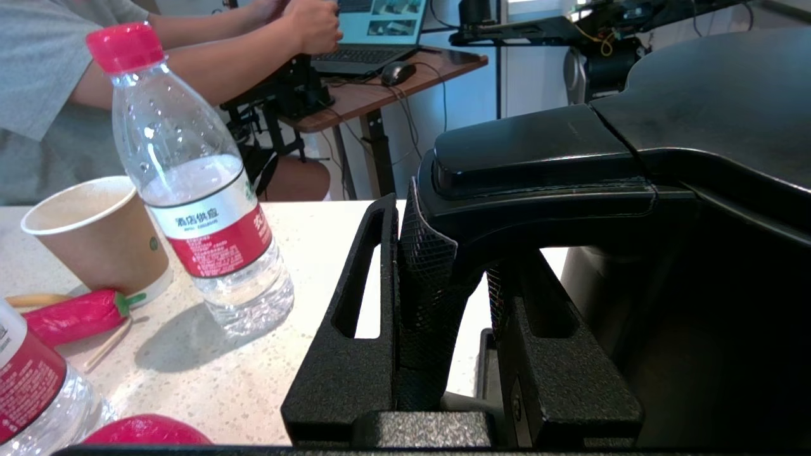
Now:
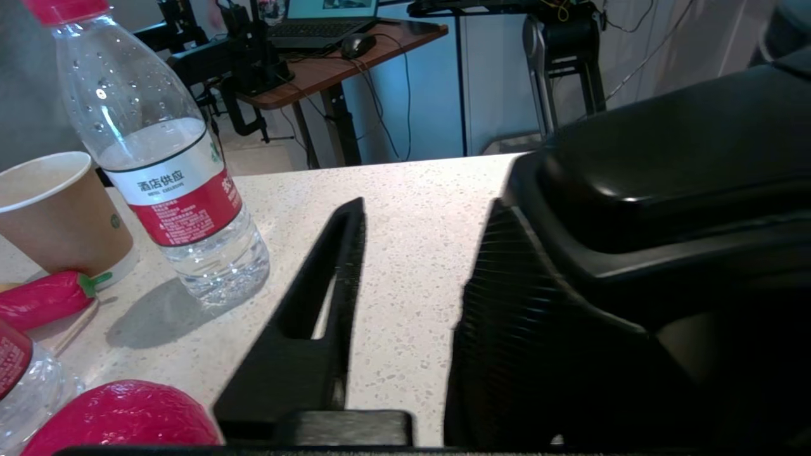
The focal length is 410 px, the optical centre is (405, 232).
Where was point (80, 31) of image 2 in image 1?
[136, 81]
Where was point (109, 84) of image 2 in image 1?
[158, 125]
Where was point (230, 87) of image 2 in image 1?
[272, 109]
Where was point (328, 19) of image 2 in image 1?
[371, 46]
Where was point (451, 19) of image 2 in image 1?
[492, 49]
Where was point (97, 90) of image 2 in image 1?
[146, 129]
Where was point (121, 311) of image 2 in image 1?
[151, 331]
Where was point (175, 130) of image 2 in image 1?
[214, 165]
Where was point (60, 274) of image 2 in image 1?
[99, 292]
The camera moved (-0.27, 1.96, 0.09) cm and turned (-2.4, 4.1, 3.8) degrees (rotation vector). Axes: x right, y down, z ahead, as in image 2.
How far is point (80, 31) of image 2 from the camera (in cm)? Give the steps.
Match in image 1: (136, 81)
Lens distortion: small
Without the rotation = (136, 81) rotated by (2.4, -4.1, -3.8) degrees = (76, 73)
Shift in y = 73 - 31 = 42 px
Pixels from centre = 73 - 232 = -159 px
Depth = (focal length * move down - pixels from centre * move ahead) / shift = (410 * 1.96 - (-159) * 0.09) / 42 = (803.6 - (-14.31)) / 42 = 817.91 / 42 = 19.5 cm
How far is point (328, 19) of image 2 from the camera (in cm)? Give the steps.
Match in image 1: (371, 46)
Lens distortion: small
Without the rotation = (371, 46) rotated by (2.4, -4.1, -3.8) degrees = (327, 27)
Shift in y = 27 - 19 = 8 px, too small to triangulate
Depth by eye: about 113.2 cm
